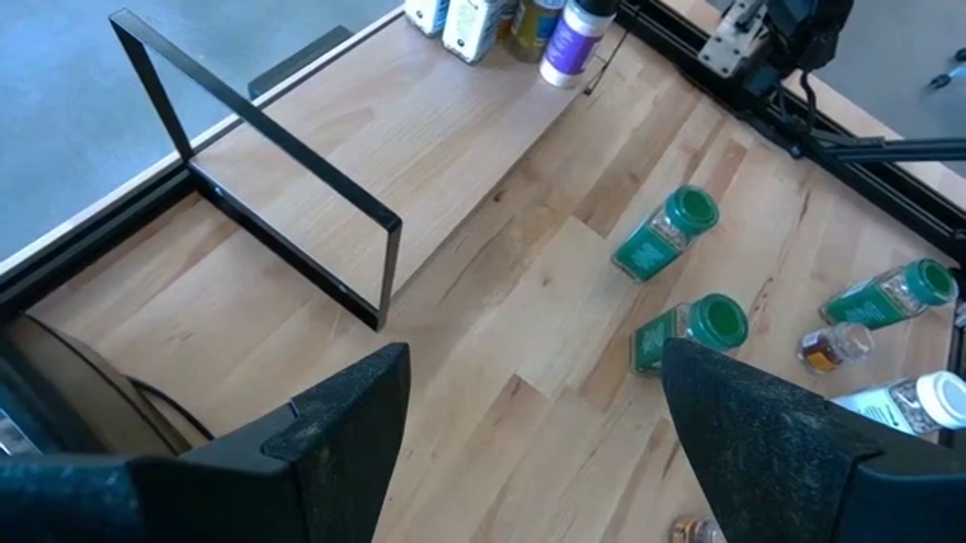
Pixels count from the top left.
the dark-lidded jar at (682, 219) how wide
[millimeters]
About 43 millimeters.
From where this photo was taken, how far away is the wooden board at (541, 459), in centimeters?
Roughly 40.2 centimeters from the viewpoint.
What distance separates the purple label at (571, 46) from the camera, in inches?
Roughly 19.0 inches from the viewpoint.
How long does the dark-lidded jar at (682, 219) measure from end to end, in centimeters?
Maybe 10.8 centimeters.
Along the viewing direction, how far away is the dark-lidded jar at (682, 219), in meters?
Around 0.412 meters.
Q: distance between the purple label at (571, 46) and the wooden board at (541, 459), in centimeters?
Just about 38.9 centimeters.
